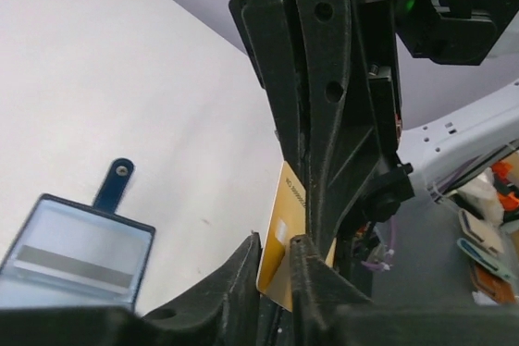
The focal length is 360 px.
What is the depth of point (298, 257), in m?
0.111
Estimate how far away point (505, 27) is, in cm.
26.2
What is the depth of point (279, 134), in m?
0.175
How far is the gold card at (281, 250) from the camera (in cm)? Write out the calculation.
Actual size ≈ 5.4 cm
Endpoints: (273, 299), (295, 175)
Apparent size = √((295 - 273)² + (299 - 175)²) = 126 px
Distance = focal length × actual size / apparent size = 360 × 5.4 / 126 = 15.4 cm
